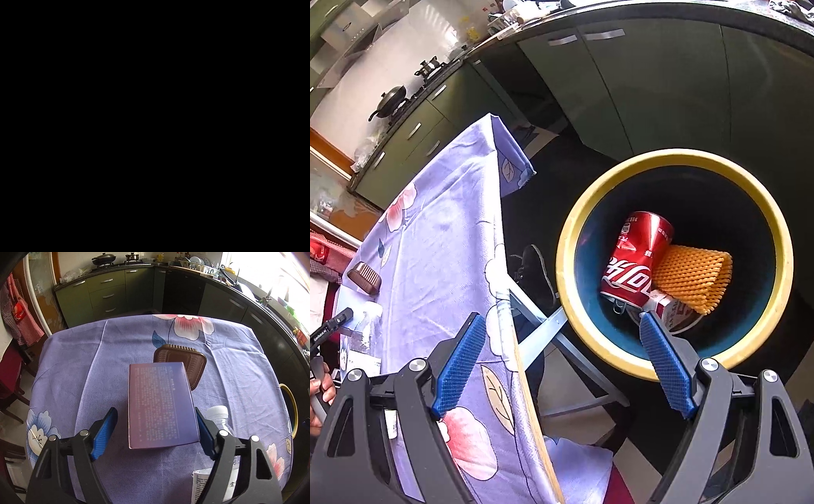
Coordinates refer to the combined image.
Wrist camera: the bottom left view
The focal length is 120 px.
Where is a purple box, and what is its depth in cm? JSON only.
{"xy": [161, 406], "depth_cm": 9.1}
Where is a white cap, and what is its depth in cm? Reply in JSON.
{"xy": [217, 414], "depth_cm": 13.3}
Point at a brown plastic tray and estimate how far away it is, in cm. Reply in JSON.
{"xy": [191, 360], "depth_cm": 14.7}
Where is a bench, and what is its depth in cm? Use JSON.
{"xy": [77, 360], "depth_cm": 20.3}
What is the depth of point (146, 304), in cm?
149.5
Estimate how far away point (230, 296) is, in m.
0.532
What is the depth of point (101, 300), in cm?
115.4
